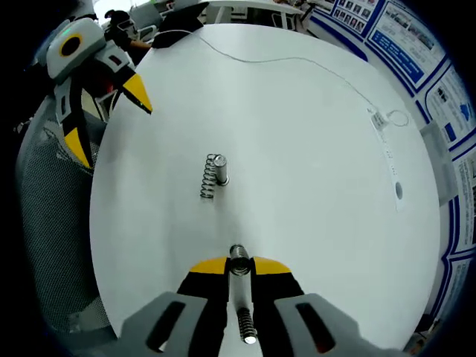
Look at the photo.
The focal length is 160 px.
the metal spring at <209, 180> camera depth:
0.185 metres
